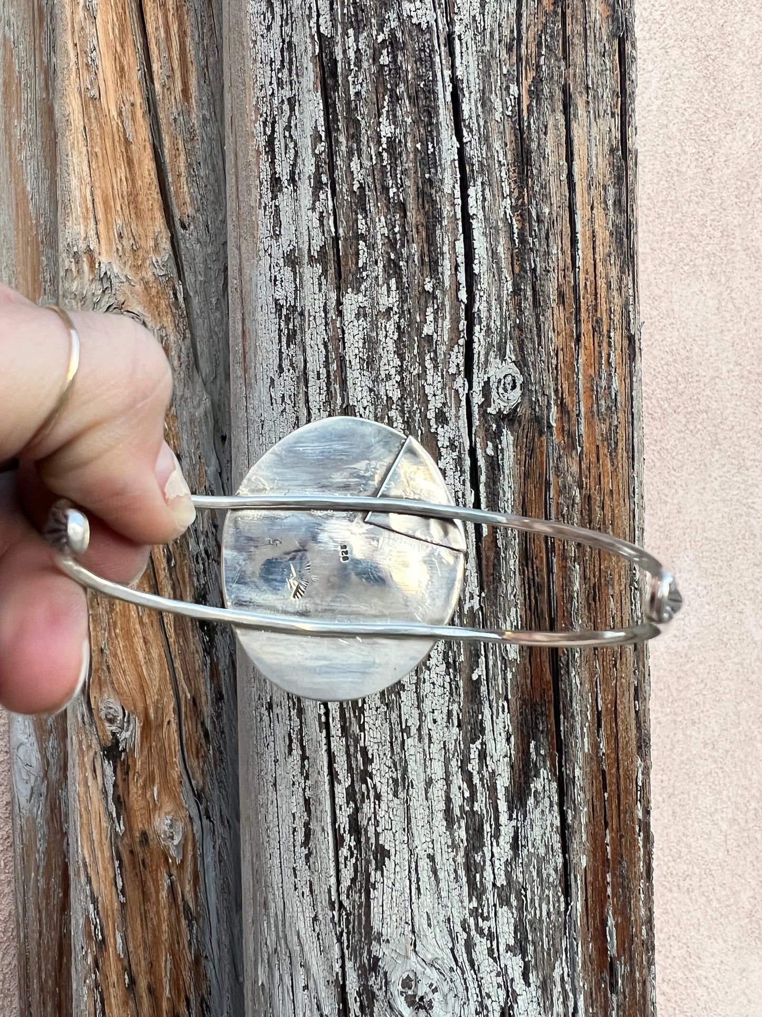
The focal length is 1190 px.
(1) Estimate how far from the lens point (434, 547) is. A rough figure will do. Reply in plain English.
Solution: The distance from the camera to point (434, 547) is 148 mm.
(2) In this picture, how far from the camera is the bracelet wire? A rough figure will do. Reply in plain English.
Solution: Along the camera's viewing axis, the bracelet wire is 134 mm out.
(3) Let me know the depth of the gold ring at (67, 378). A rough figure will do. Reply in plain English.
Solution: The estimated depth of the gold ring at (67, 378) from the camera is 116 mm.
(4) How far is point (167, 509) from me, looking through this camera? A rough figure will do. Reply in plain English.
Solution: From the lens, point (167, 509) is about 131 mm away.
